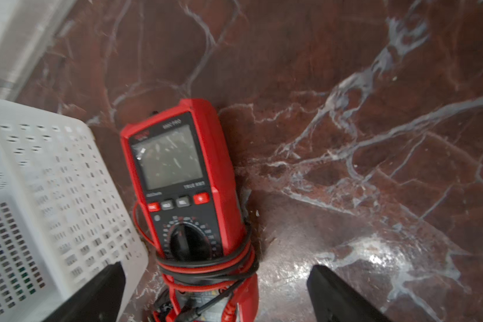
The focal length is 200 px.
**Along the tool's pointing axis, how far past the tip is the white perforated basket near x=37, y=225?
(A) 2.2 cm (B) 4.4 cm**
B

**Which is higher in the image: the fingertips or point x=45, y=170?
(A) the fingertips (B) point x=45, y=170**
B

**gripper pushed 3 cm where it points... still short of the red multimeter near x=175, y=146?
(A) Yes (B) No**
A

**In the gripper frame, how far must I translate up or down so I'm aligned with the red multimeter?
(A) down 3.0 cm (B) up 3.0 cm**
B

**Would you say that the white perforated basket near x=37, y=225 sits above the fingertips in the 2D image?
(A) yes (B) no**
A

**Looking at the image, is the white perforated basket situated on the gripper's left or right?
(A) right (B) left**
B

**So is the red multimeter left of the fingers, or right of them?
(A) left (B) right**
A

